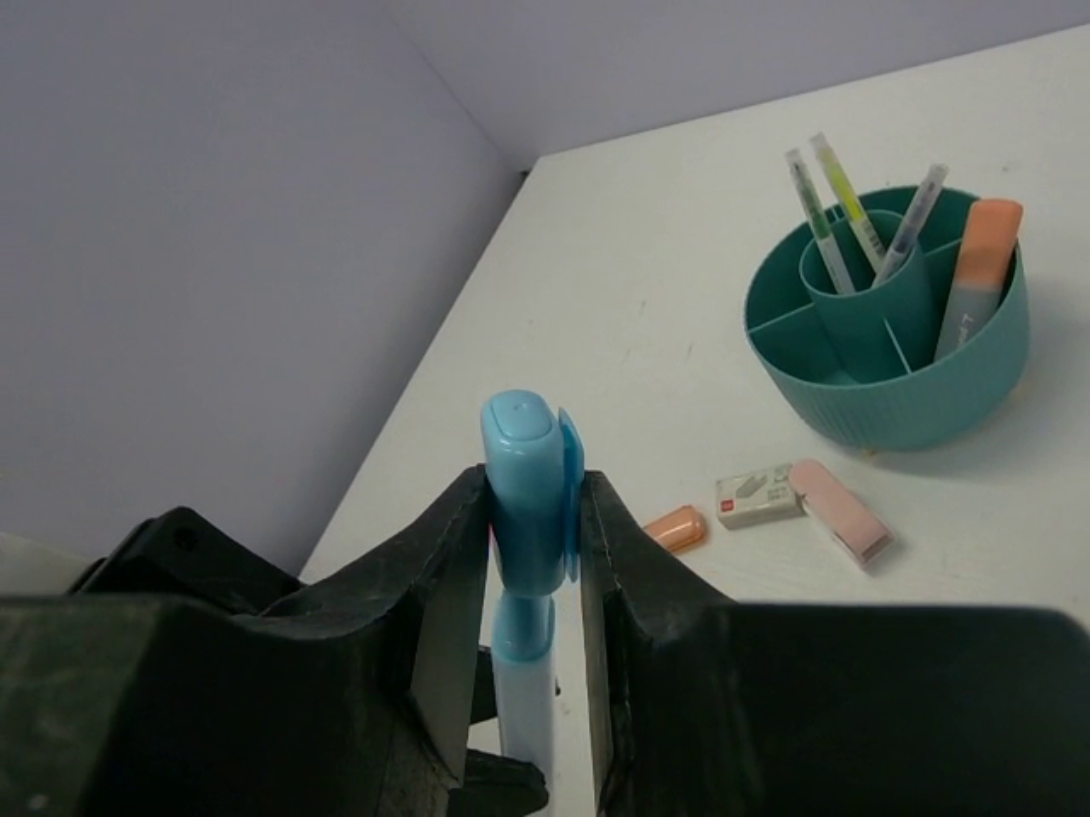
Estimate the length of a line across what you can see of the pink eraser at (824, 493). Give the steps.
Actual span ≈ 6.7 cm
Edge pixels: (796, 463), (878, 551)
Span in pixels = sqrt((878 - 796)^2 + (551 - 463)^2) = 120 px
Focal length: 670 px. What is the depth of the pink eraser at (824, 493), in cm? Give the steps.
Distance = focal length * actual span / span in pixels = 670 * 6.7 / 120 = 37.4 cm
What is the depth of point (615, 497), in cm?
12.6
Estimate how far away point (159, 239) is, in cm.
63.9
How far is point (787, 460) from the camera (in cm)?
45.7
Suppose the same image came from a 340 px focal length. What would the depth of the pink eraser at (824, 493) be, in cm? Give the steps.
Distance = focal length * actual span / span in pixels = 340 * 6.7 / 120 = 19.0 cm
